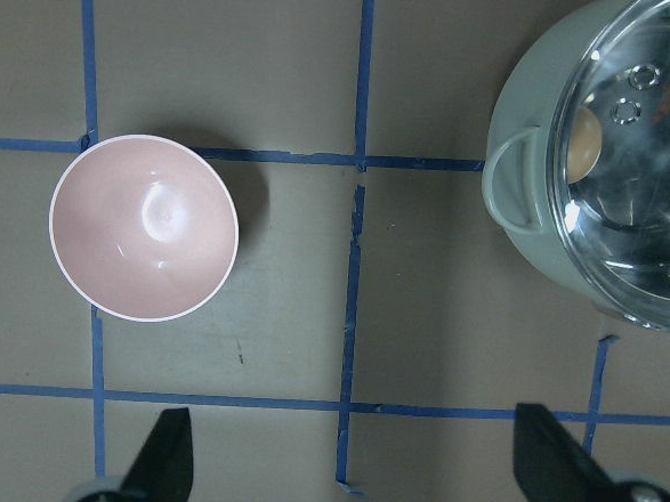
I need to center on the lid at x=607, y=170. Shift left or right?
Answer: right
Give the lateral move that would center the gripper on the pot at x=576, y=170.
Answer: 7.3 inches right
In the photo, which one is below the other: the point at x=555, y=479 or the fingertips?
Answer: the point at x=555, y=479
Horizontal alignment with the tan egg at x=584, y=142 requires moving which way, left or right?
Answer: right
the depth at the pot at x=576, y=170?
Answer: roughly 15.5 inches
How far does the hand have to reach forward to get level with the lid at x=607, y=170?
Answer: roughly 11.1 inches
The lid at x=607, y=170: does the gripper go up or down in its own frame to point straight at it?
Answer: up
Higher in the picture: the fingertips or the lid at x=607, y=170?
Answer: the lid at x=607, y=170
